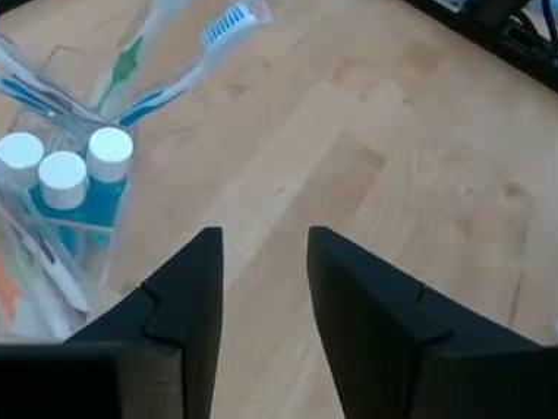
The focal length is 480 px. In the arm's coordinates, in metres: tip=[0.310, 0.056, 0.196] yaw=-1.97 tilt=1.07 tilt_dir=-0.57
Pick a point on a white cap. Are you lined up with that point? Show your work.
White cap: at (109, 142)
Where the gripper would land if lowered straight down: below the image
Gap right in the image: about -0.040 m
Gap up in the image: about 0.107 m
Image right, in the arm's axes = (cos(yaw), sin(yaw)) = (cos(-1.97), sin(-1.97)) = (-0.389, -0.921)
Image up, in the arm's axes = (-sin(yaw), cos(yaw)) = (0.921, -0.389)
Move = gap right * image right + gap up * image up = -0.040 * (-0.389, -0.921) + 0.107 * (0.921, -0.389) = (0.114, -0.005) m
Goal = tip + move = (0.310, 0.056) + (0.114, -0.005) = (0.424, 0.051) m
Distance to move = sqrt(0.114^2 + (-0.005)^2) = 0.114 m
Lined up (within 0.02 m)? 0.114 >= 0.02, so no
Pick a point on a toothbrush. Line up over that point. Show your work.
Toothbrush: at (230, 30)
Where the gripper would land if lowered straight down: below the image
Gap right in the image: about 0.004 m
Gap up in the image: about 0.127 m
Image right, in the arm's axes = (cos(yaw), sin(yaw)) = (cos(-1.97), sin(-1.97)) = (-0.389, -0.921)
Image up, in the arm's axes = (-sin(yaw), cos(yaw)) = (0.921, -0.389)
Move = gap right * image right + gap up * image up = 0.004 * (-0.389, -0.921) + 0.127 * (0.921, -0.389) = (0.115, -0.053) m
Goal = tip + move = (0.310, 0.056) + (0.115, -0.053) = (0.425, 0.003) m
Distance to move = sqrt(0.115^2 + (-0.053)^2) = 0.127 m
Lined up before moving (within 0.02 m)? 0.127 >= 0.02, so no
